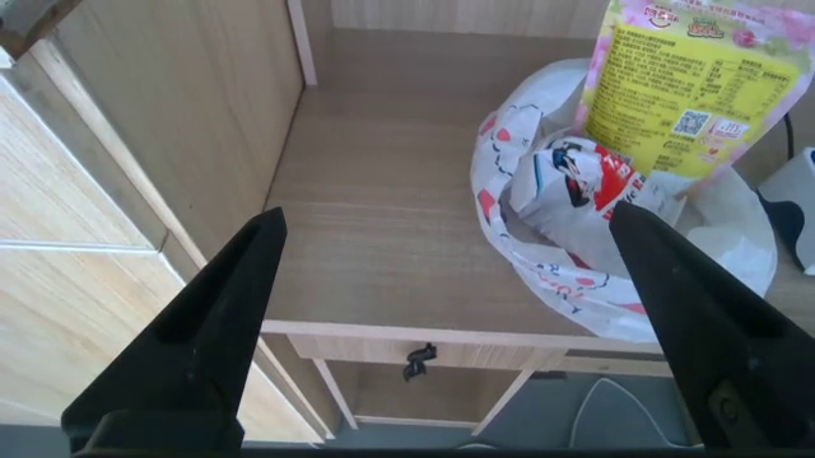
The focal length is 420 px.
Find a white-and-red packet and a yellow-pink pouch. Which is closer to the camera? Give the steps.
White-and-red packet: at (574, 178), depth: about 39.5 cm
Yellow-pink pouch: at (669, 76), depth: about 35.8 cm
Comparison: 35.8 < 39.5
Answer: yellow-pink pouch
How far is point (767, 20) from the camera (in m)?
0.346
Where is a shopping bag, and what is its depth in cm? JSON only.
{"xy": [490, 191], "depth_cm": 32.1}
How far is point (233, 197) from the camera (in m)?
0.373
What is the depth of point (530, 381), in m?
1.081
